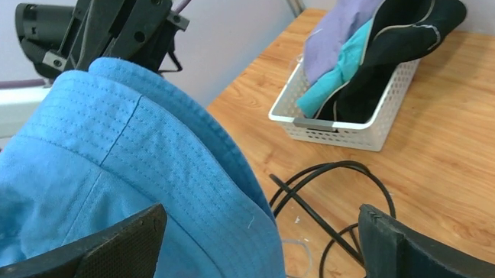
Prompt: Looking through the wrist camera, on which side of the gripper would you find the blue hat @ (120, 147): right or left?
a: left
b: right
Response: a: left

Prompt: If you were moving the white basket @ (363, 136) instead, would you move it right or left, as the camera sees it, to put it dead centre?
a: left
b: right
Response: a: left

Prompt: To put the white basket @ (363, 136) at the image centre by turning the camera, should the camera turn right or left?
a: left
b: right
Response: b: right

